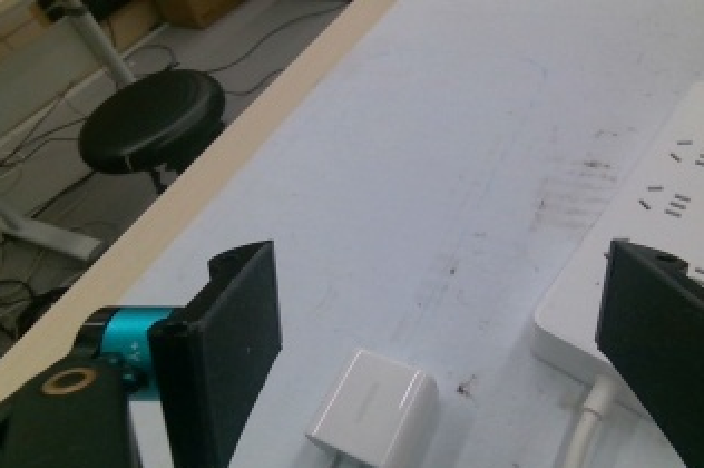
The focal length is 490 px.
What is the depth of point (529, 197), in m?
0.318
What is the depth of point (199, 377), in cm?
7.2
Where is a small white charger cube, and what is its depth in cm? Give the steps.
Location: (370, 413)
Edges: (322, 407), (416, 448)
Apparent span = √((416 − 322)² + (448 − 407)²) = 103 px
Physical span ≈ 4.7 cm
Depth = focal length × physical span / apparent span = 490 × 4.7 / 103 = 22.4 cm
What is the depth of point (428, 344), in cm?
26.8
